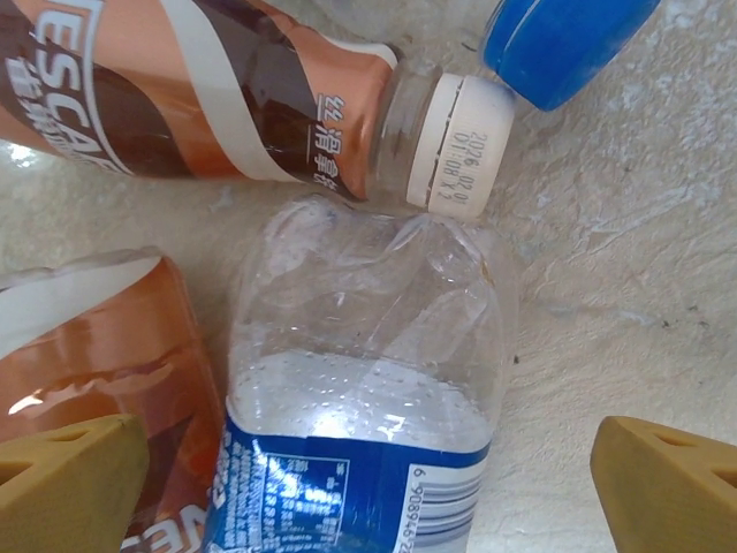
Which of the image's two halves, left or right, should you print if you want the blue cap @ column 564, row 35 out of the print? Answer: left
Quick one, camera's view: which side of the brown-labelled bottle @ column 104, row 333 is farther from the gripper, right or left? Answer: left
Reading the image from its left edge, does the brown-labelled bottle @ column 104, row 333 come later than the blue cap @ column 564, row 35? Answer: no
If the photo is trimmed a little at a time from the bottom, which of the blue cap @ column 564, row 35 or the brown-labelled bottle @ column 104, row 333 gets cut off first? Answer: the brown-labelled bottle
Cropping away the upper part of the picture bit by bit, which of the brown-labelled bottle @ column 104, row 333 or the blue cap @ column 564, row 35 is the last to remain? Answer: the brown-labelled bottle
